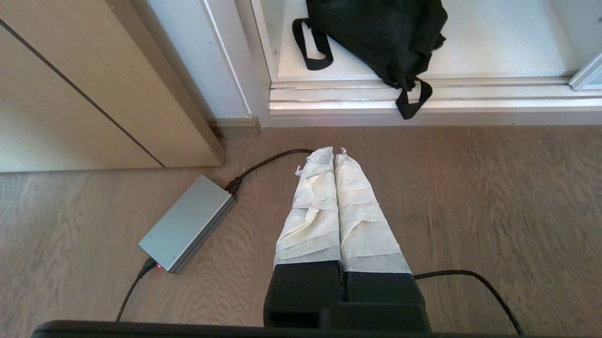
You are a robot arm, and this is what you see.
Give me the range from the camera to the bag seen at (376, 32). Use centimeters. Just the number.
76.9
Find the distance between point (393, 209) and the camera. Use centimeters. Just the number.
74.7
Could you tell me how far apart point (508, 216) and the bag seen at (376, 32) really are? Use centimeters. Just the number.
55.2
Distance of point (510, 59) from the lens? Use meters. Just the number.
0.814
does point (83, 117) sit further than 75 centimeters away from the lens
no
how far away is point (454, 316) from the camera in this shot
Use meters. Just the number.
0.638
